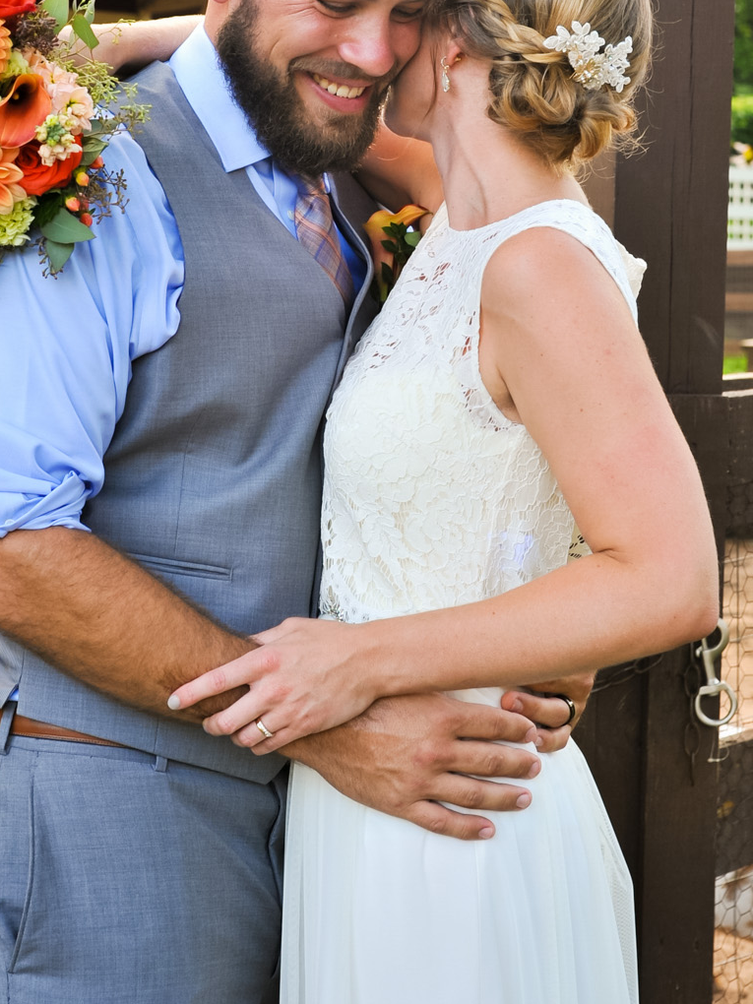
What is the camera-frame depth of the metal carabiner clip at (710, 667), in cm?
227.5
